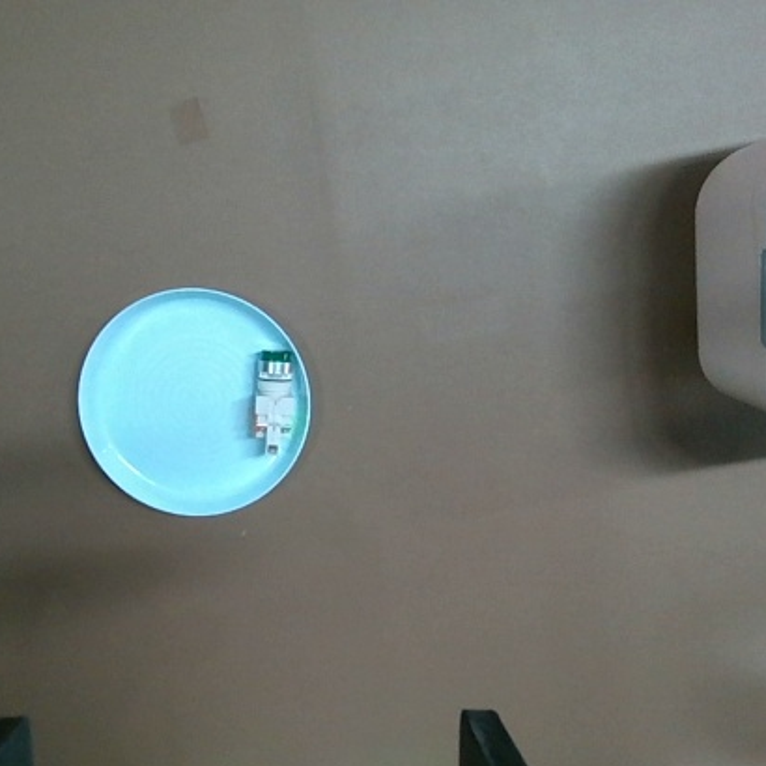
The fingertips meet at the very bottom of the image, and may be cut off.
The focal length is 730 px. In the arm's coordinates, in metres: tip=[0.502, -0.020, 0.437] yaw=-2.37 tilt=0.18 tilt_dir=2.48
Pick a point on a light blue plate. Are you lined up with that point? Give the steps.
Light blue plate: pixel (167, 383)
Where the gripper would land: (268, 397)
Gap right in the image ≈ -0.081 m
Gap up in the image ≈ 0.009 m
Image right, in the arm's axes = (cos(yaw), sin(yaw)) = (cos(-2.37), sin(-2.37)) = (-0.717, -0.697)
Image up, in the arm's axes = (-sin(yaw), cos(yaw)) = (0.697, -0.717)
Move = gap right × image right + gap up × image up = -0.081 × (-0.717, -0.697) + 0.009 × (0.697, -0.717) = (0.064, 0.050) m
New position = tip + move = (0.502, -0.020) + (0.064, 0.050) = (0.566, 0.030) m
Distance to move = √(0.064² + 0.050²) = 0.081 m
Lined up (within 0.02 m)? 0.081 ≥ 0.02, so no
